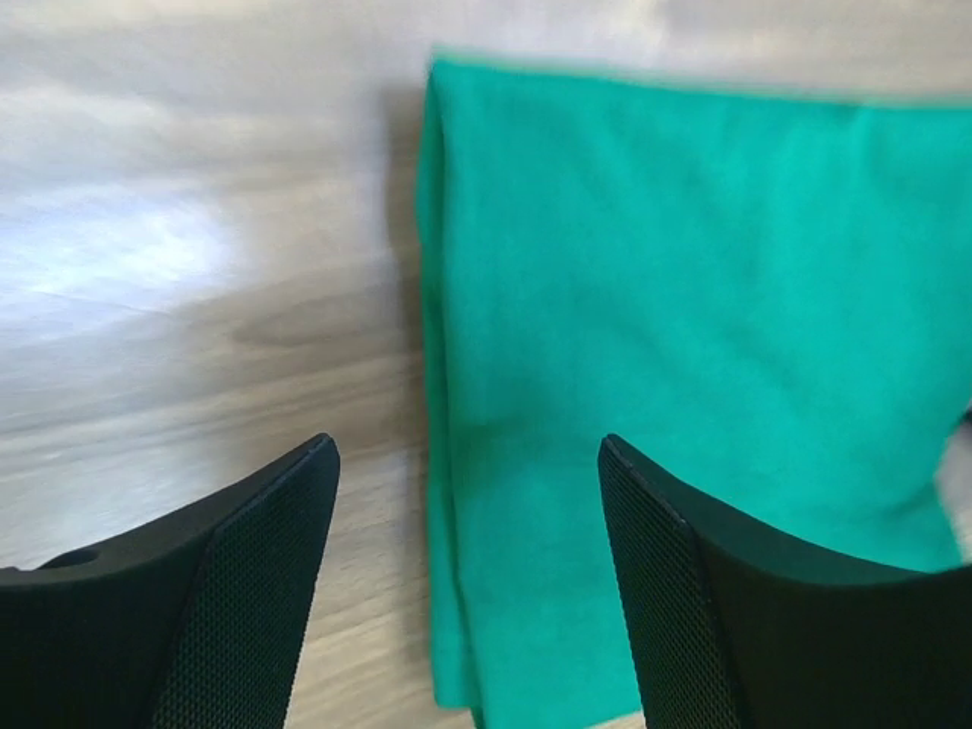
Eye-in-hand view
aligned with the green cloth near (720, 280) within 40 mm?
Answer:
Nope.
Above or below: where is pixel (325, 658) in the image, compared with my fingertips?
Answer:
Below.
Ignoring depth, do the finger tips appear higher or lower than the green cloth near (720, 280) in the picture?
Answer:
Lower.
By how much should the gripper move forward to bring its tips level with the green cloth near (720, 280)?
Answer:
72 mm.
